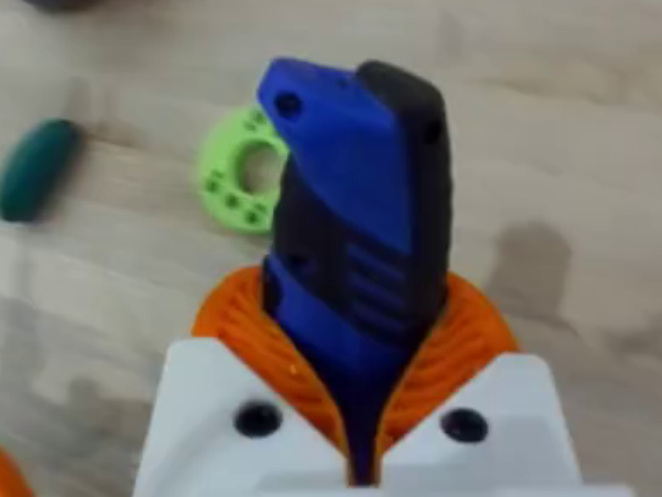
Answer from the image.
End to end, the dark green vegetable at (38,169) spans about 0.089 m.
Seen from the camera, the blue screwdriver at (361,193) lies at a depth of 0.143 m.
Looking through the camera, the dark green vegetable at (38,169) is about 0.463 m away.
Straight-line distance, the blue screwdriver at (361,193) to the dark green vegetable at (38,169): 0.395 m.
